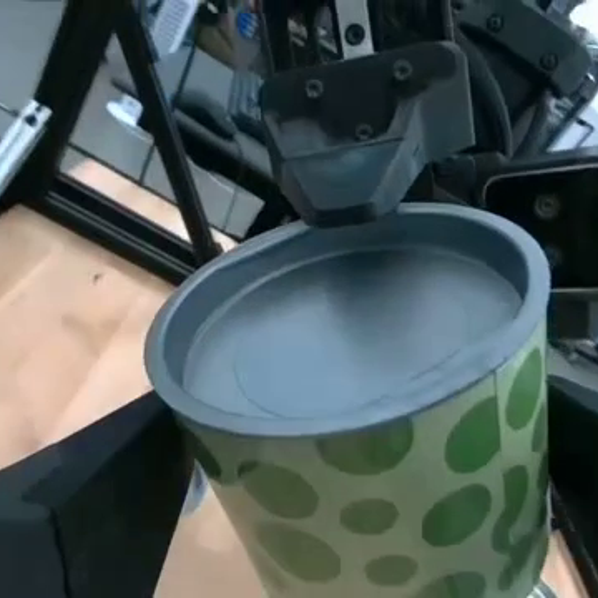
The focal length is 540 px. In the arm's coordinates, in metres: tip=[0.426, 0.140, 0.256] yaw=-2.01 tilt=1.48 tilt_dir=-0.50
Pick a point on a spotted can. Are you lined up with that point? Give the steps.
Spotted can: at (359, 416)
Spot straight below the gripper: (375, 393)
Offset right in the picture ≈ -0.017 m
Offset up in the picture ≈ -0.036 m
Picture right, in the arm's axes = (cos(yaw), sin(yaw)) = (cos(-2.01), sin(-2.01)) = (-0.425, -0.905)
Picture up, in the arm's axes = (-sin(yaw), cos(yaw)) = (0.905, -0.425)
Move = offset right * picture right + offset up * picture up = -0.017 * (-0.425, -0.905) + (-0.036) * (0.905, -0.425) = (-0.025, 0.031) m
New position = tip + move = (0.426, 0.140) + (-0.025, 0.031) = (0.401, 0.171) m
Length of the move = sqrt((-0.025)^2 + 0.031^2) = 0.040 m
Lined up (within 0.02 m)? 0.040 >= 0.02, so no
